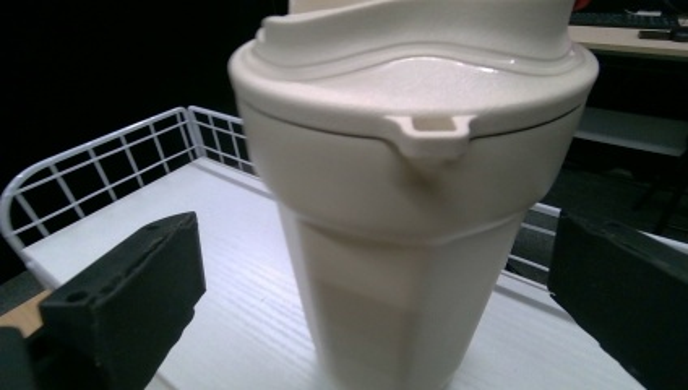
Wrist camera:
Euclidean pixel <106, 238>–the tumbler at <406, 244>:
0.248 meters
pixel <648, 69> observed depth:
1.540 meters
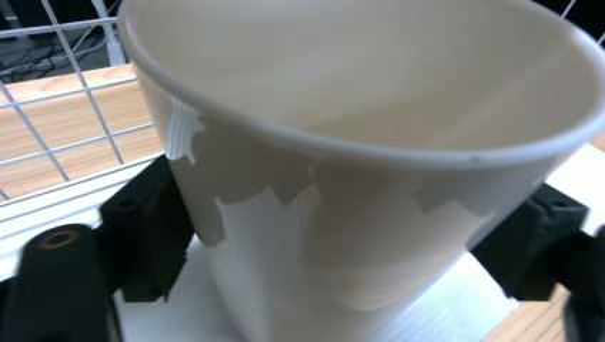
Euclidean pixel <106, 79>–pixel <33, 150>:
0.086 meters
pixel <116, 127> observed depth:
0.205 meters
